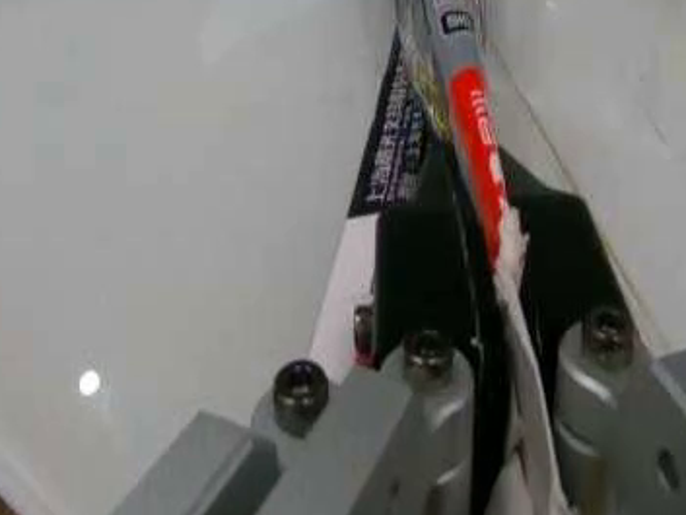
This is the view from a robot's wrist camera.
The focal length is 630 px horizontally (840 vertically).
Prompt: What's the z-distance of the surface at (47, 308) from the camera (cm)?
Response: 12.9 cm

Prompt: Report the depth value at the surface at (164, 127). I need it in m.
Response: 0.162 m

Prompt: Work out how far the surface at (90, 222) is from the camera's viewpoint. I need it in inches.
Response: 5.6 in

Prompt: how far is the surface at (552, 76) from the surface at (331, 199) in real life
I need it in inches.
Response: 2.9 in

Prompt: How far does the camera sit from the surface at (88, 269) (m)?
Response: 0.135 m

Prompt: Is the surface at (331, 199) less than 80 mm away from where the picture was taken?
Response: No

